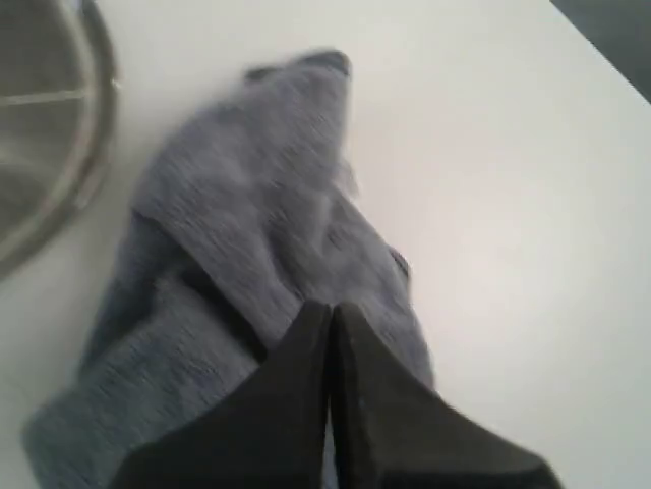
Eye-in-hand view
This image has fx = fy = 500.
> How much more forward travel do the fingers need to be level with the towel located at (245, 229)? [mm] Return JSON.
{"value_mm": 103}
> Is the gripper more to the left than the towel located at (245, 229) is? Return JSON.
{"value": false}
